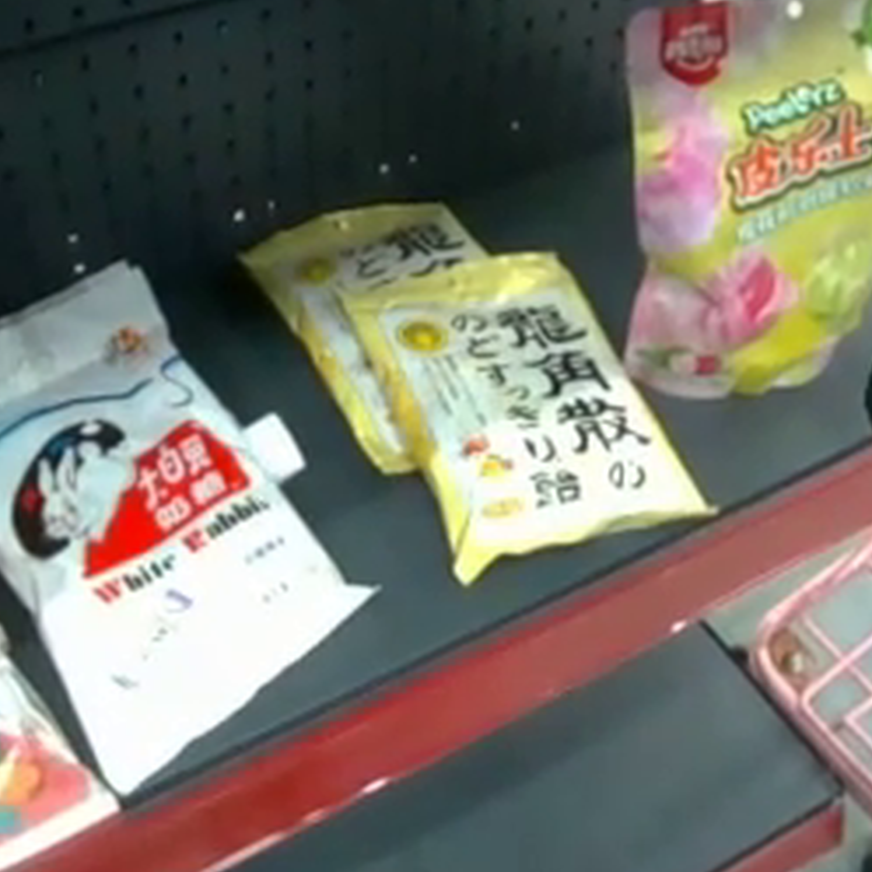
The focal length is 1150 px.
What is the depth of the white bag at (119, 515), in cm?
50.6
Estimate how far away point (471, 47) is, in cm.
66.2
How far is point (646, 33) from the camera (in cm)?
51.0
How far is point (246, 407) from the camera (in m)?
0.595
